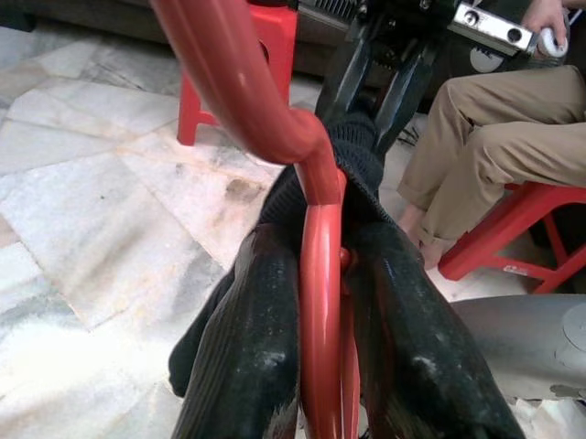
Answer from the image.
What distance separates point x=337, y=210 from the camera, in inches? 3.0 in
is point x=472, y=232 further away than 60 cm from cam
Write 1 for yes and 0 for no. 1
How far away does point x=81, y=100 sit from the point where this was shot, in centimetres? 116.4 cm
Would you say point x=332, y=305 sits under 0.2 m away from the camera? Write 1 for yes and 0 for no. 1
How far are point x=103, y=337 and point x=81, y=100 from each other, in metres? 0.779 m
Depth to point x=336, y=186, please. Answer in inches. 3.0 in
